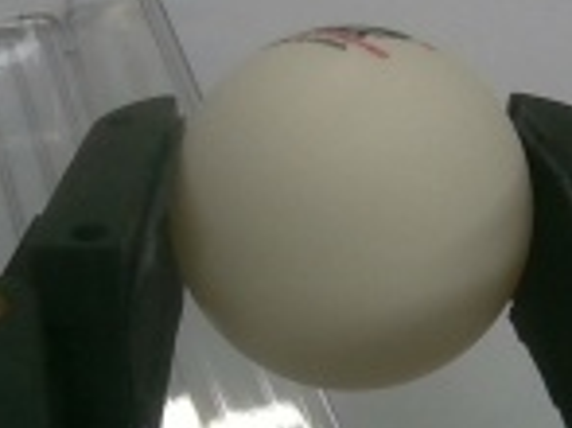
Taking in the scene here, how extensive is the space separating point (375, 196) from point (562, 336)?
0.89 inches

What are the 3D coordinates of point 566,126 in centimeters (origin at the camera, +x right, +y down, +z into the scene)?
(2.8, -0.9, 8.4)

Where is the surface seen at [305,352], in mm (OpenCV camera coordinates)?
(2, 12, 79)

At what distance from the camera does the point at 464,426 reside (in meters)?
0.206

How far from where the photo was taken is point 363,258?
71mm

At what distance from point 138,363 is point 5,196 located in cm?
14.4

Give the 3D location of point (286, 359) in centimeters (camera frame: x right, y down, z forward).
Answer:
(0.0, 1.4, 8.2)

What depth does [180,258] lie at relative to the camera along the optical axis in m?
0.090

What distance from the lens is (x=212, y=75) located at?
23.7cm

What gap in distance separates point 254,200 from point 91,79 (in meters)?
0.168

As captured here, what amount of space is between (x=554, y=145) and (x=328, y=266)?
2.6 centimetres

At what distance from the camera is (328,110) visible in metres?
0.072

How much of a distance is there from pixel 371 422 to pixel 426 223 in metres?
0.139

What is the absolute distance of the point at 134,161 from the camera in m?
0.084

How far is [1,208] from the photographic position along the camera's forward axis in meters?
0.208

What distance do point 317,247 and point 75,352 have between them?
0.023 m

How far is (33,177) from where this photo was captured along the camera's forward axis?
0.698 feet

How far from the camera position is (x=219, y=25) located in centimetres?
24.6
